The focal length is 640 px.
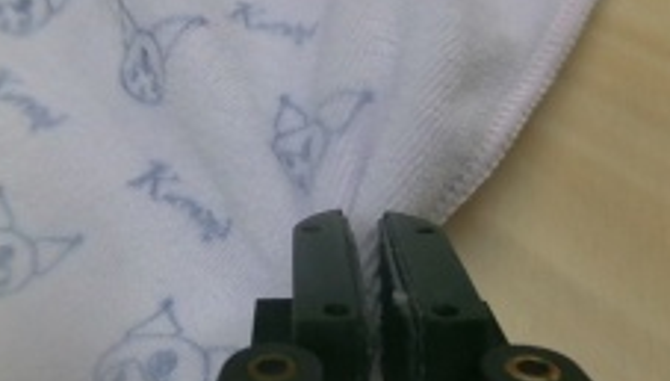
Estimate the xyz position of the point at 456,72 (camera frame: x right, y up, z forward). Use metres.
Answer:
(0.022, 0.021, 0.120)

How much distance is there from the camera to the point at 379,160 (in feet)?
0.369

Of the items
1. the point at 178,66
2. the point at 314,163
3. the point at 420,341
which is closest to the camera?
the point at 420,341

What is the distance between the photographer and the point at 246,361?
6.9cm

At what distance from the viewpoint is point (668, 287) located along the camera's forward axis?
0.125m

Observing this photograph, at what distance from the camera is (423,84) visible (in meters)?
0.118

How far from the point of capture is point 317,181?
118mm

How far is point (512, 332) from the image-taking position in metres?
0.124

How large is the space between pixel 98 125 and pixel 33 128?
0.016 meters

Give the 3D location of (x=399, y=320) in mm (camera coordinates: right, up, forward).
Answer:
(8, -17, 81)

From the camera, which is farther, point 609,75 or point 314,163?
point 609,75

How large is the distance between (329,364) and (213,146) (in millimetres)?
66

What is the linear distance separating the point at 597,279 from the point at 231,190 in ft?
0.242

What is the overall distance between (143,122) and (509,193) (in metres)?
0.080

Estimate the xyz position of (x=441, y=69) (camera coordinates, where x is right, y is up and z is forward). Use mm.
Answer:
(19, 22, 119)

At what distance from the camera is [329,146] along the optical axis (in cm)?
12.0

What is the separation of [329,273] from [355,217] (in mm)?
24

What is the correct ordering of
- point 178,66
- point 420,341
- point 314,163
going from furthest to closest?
point 178,66 → point 314,163 → point 420,341

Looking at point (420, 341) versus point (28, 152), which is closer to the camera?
point (420, 341)

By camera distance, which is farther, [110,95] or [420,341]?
[110,95]

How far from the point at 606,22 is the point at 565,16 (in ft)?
0.068

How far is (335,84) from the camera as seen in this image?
0.128 m

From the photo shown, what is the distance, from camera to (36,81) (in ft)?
0.512
